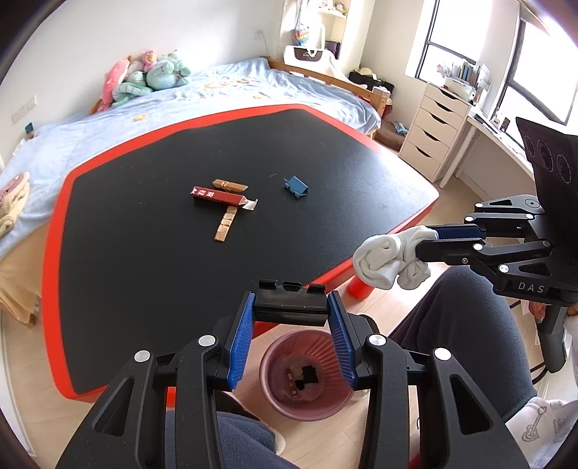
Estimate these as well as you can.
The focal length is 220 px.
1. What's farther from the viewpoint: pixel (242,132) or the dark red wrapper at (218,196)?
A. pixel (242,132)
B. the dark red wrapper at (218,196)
A
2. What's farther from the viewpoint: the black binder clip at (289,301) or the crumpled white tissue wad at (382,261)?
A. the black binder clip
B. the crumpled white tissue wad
B
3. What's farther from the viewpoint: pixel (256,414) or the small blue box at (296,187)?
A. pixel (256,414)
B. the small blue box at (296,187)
A
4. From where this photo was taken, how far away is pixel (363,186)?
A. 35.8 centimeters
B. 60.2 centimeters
A
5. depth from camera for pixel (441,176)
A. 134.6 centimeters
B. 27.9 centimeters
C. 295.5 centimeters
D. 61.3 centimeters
A
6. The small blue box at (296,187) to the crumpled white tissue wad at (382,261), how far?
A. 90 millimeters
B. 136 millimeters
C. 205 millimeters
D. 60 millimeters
C
